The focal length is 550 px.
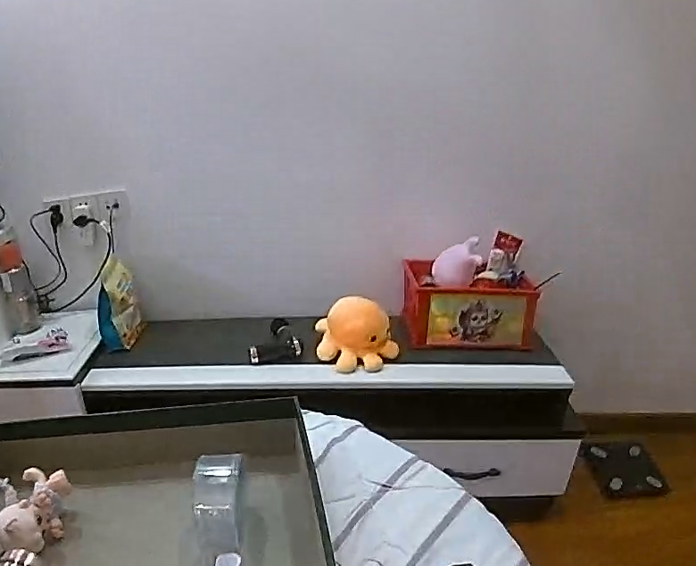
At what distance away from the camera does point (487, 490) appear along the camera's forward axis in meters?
1.299

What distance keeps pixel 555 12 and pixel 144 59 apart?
110.3 cm

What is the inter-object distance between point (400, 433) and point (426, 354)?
20.6cm

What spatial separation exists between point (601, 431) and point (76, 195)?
1.792 meters

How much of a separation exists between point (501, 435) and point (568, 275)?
0.580m

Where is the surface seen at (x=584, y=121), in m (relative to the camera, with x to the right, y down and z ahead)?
(0.685, -0.479, 1.424)

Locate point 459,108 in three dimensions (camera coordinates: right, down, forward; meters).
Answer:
(0.314, -0.466, 1.400)

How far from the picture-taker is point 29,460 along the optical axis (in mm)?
396

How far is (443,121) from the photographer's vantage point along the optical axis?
1.408 meters

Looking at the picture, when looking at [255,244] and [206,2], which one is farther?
[255,244]

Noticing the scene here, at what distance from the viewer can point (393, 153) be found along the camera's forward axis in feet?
4.677

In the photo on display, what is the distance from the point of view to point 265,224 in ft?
4.768

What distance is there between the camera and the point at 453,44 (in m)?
1.345

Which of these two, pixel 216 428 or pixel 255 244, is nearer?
pixel 216 428

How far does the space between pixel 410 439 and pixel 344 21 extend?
3.373 ft

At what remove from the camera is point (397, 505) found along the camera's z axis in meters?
0.395

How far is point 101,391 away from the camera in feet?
3.785

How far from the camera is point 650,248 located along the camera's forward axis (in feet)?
5.077

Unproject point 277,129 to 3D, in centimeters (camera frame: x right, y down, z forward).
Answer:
(-16.2, -39.7, 138.2)

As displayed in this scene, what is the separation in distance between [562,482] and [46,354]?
1.373 metres

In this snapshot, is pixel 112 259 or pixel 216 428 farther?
pixel 112 259
